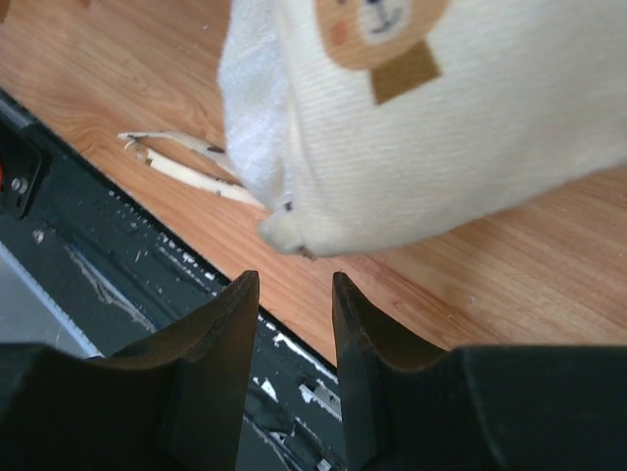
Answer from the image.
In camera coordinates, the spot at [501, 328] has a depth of 190 mm.
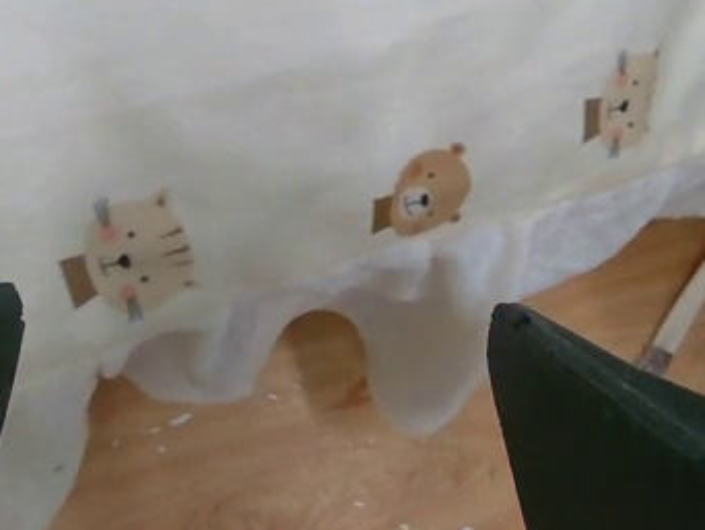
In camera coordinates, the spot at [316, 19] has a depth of 185 mm.
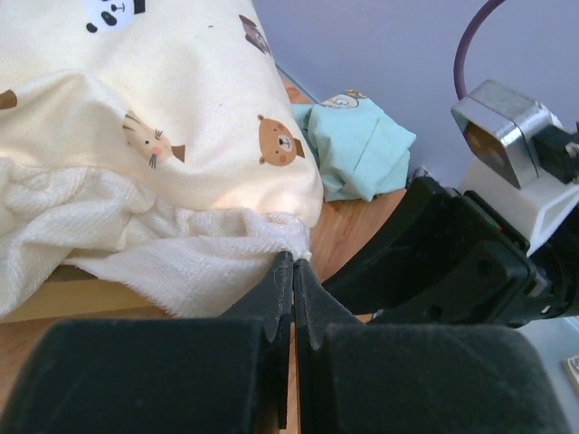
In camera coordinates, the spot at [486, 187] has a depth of 190 mm.
